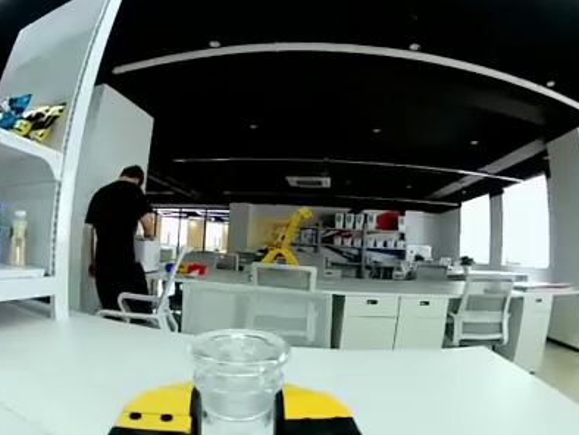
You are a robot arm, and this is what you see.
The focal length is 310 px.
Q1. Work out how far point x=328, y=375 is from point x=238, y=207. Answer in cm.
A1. 474.2

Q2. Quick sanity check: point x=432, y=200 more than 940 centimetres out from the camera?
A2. no

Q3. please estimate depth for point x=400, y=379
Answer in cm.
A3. 59.4

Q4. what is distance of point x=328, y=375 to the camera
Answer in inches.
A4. 24.7

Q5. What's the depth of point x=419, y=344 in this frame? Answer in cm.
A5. 198.9

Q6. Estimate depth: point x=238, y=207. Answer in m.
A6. 5.244

